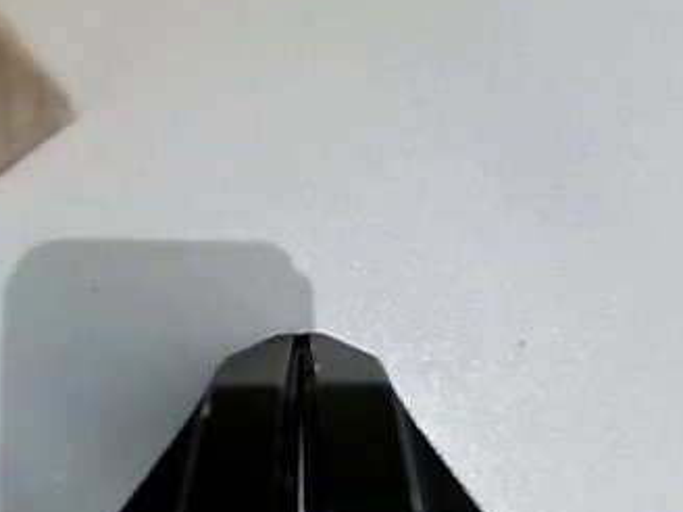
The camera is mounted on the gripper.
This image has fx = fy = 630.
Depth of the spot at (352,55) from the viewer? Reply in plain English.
It's 11.4 cm away.
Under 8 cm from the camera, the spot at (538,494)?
nope
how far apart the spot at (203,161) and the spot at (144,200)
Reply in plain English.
~1.2 cm
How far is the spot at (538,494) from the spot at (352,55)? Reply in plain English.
Roughly 8.1 cm in a straight line.
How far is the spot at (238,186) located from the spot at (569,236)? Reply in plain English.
Looks like 5.8 cm.
